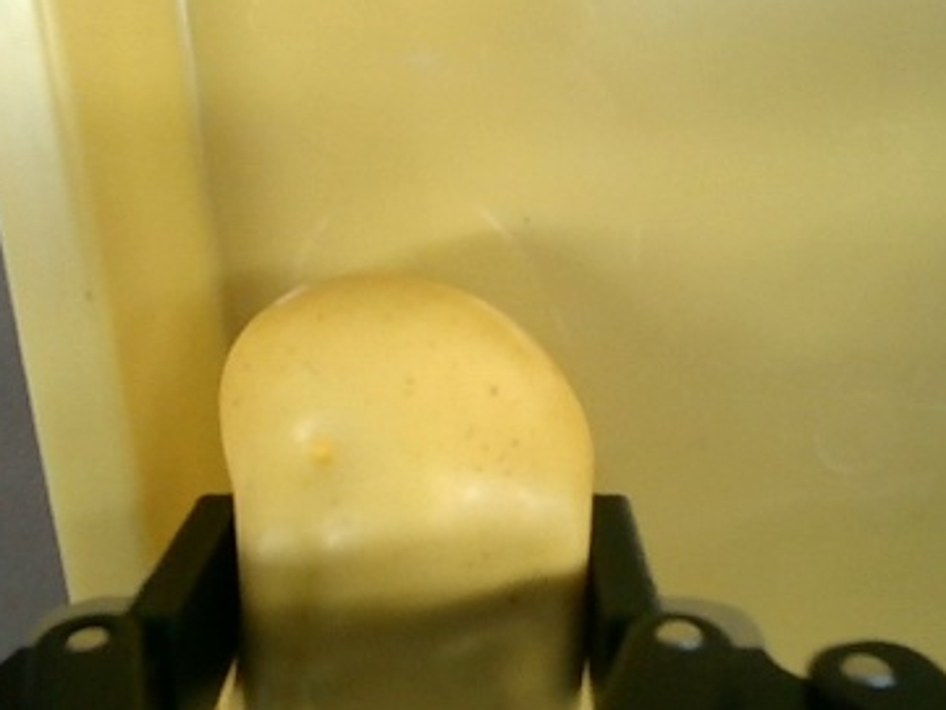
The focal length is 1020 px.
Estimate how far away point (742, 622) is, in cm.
12.9
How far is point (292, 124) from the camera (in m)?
0.179
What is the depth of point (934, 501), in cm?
19.2
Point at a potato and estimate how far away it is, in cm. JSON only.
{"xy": [407, 444], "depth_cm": 14.3}
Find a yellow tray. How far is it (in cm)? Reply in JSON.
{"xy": [792, 6], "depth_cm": 17.5}
